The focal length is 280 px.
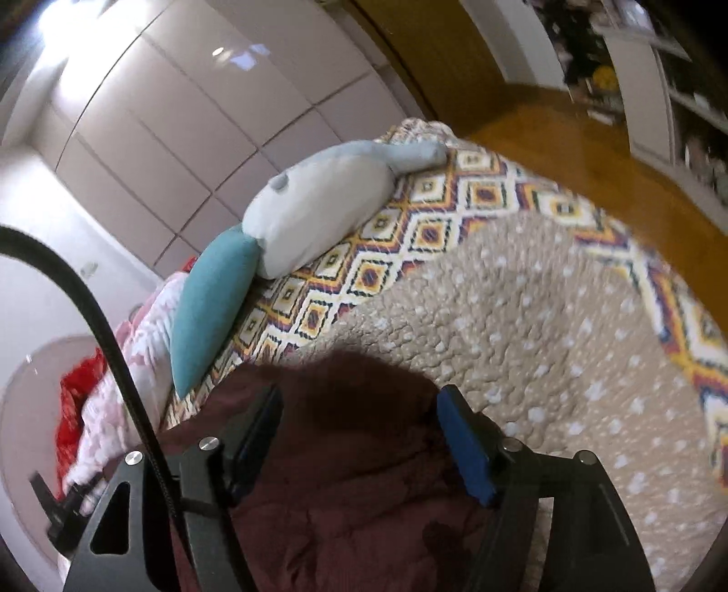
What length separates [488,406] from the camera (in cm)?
22.5

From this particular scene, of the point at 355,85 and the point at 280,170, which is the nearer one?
the point at 355,85

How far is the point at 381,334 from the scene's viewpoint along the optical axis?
1.162ft

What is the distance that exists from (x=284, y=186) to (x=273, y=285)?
241mm

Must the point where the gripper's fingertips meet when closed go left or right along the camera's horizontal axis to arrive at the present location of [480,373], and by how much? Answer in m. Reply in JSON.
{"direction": "right", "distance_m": 0.116}

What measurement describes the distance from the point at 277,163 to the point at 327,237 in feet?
4.36

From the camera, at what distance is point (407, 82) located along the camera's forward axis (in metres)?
1.66

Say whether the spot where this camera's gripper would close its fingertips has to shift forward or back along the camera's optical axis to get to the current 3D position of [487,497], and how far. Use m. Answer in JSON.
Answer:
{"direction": "back", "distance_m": 0.070}

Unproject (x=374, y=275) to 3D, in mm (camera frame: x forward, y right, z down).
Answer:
(442, 25, -61)

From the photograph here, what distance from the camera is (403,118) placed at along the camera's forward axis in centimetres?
144.0

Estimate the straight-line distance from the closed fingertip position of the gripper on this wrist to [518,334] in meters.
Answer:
0.19

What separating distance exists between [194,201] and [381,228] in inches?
65.23

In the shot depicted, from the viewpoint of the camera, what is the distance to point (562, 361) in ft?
0.66

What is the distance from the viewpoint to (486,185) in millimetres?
402

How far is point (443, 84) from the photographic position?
5.473 feet

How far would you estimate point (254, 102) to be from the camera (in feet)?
3.96

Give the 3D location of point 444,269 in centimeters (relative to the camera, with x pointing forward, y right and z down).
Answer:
(35.1, 11.2, -5.9)

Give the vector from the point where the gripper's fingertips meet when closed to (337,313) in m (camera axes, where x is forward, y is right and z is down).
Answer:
(0.312, -0.035, -0.038)

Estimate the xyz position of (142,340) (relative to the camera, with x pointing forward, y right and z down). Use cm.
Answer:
(73.2, -72.7, 8.7)

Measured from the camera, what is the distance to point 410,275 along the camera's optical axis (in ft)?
1.28

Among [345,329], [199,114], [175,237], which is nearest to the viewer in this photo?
[345,329]

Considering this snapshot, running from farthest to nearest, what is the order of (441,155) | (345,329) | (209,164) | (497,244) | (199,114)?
(209,164)
(199,114)
(441,155)
(345,329)
(497,244)

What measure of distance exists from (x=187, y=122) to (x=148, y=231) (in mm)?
849

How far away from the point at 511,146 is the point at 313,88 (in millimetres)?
1229

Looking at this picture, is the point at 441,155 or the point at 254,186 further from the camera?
the point at 254,186

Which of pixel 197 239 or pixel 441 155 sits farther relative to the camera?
pixel 197 239

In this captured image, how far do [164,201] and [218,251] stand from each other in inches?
59.76
